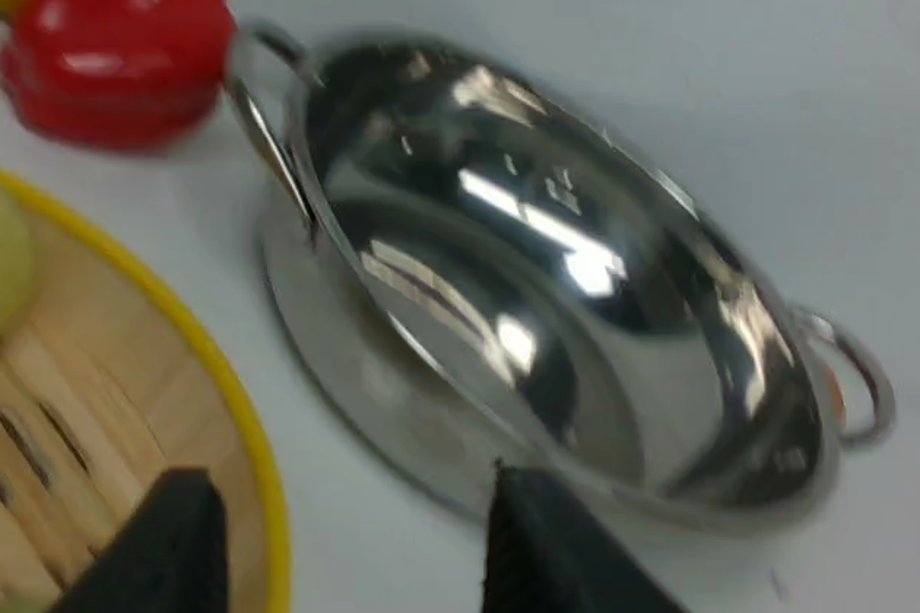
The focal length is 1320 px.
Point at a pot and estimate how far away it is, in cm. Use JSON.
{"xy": [536, 320], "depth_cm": 60.1}
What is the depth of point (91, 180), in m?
0.499
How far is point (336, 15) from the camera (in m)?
0.599
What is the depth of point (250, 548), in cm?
35.1
